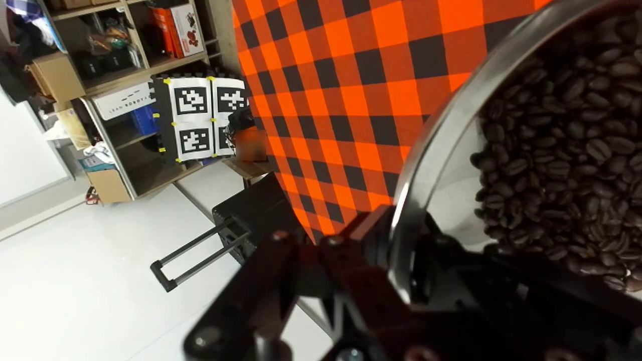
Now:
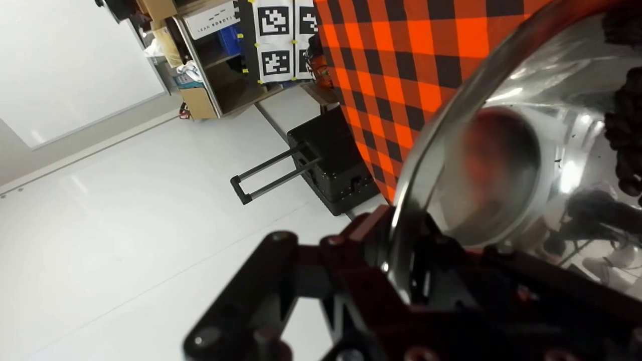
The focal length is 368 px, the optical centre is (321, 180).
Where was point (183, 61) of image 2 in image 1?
[92, 142]
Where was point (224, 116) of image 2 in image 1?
[139, 197]
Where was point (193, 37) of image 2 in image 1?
[104, 118]
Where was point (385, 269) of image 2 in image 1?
on the gripper
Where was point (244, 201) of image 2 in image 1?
[167, 288]
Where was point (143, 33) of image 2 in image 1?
[44, 115]
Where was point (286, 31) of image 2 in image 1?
[204, 110]
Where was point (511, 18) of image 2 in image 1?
[437, 79]
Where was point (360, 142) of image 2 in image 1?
[297, 208]
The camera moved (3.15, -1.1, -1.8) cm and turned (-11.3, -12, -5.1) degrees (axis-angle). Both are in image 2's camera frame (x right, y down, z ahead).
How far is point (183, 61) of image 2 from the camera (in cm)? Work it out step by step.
In image 1: (92, 142)
Lens distortion: small
Without the rotation = (92, 142) rotated by (11.3, 12, 5.1) degrees = (188, 57)
Shift in x = 188 - 183 = 5 px, too small to triangulate
Depth ~ 229.3 cm
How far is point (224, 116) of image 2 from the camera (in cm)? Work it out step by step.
In image 1: (139, 197)
Lens distortion: small
Without the rotation = (139, 197) rotated by (11.3, 12, 5.1) degrees = (228, 113)
Shift in x = 228 - 224 = 4 px, too small to triangulate
Depth ~ 268.1 cm
